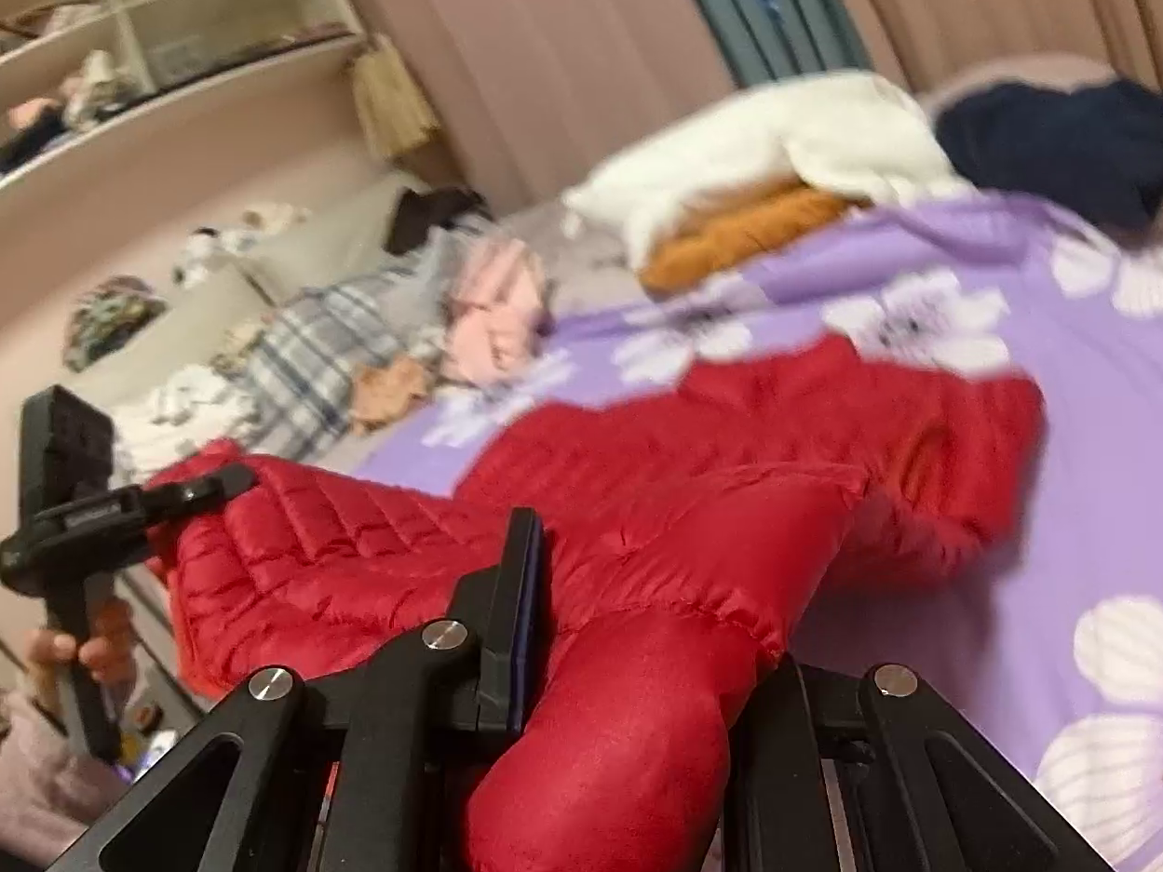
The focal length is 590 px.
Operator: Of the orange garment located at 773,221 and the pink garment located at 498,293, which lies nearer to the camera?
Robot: The orange garment
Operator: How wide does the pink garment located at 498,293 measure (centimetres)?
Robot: About 14.8 cm
